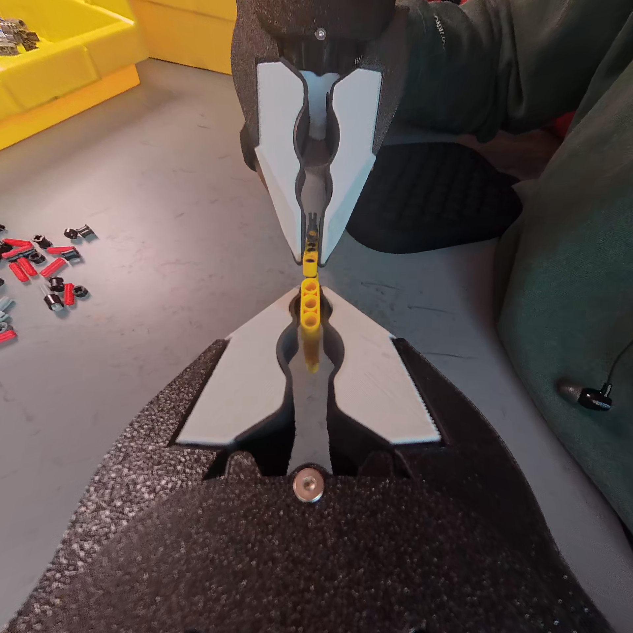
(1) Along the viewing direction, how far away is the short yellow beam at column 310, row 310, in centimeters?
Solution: 11.4 cm
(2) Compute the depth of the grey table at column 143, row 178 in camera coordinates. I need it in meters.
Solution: 0.235 m
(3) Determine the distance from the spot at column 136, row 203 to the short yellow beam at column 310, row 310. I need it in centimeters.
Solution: 20.3 cm
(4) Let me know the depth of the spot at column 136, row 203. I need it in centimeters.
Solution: 22.1 cm
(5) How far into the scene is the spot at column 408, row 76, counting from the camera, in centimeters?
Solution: 25.0 cm
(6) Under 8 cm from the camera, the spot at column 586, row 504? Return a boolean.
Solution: false
